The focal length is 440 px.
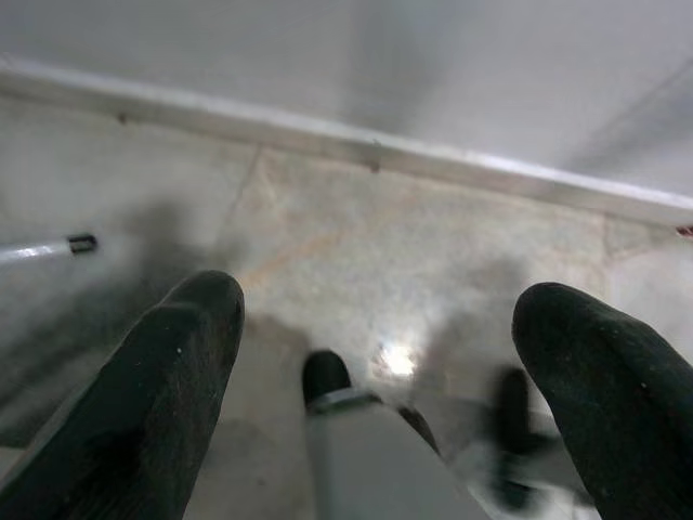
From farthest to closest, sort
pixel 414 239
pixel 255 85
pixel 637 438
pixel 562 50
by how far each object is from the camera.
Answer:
pixel 414 239, pixel 255 85, pixel 562 50, pixel 637 438

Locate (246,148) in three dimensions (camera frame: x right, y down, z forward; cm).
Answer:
(-16.1, -17.2, 66.6)

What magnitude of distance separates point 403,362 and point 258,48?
450mm

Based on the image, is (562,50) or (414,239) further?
(414,239)

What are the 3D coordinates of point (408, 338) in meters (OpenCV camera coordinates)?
(0.082, 0.112, 0.654)

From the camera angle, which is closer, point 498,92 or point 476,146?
point 498,92

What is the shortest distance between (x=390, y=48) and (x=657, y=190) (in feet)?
1.46

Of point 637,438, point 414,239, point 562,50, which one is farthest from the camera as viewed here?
point 414,239

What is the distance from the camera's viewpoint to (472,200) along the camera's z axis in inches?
27.20

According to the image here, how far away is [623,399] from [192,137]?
2.215 feet

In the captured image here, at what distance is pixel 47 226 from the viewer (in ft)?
2.03

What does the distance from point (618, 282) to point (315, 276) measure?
1.568ft

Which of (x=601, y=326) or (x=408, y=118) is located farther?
(x=408, y=118)

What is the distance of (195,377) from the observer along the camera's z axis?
2.84 inches

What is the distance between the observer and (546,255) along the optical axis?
0.69 m

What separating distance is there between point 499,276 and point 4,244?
0.71 meters

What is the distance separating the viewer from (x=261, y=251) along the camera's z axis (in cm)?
65.1

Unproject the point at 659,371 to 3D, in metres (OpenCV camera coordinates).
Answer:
(0.045, 0.016, 0.064)

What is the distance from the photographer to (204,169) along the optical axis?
2.141ft

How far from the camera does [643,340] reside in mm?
70

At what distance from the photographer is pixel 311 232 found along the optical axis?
2.171 ft

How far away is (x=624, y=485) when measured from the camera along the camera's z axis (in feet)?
0.22

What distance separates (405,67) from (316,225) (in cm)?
28.7
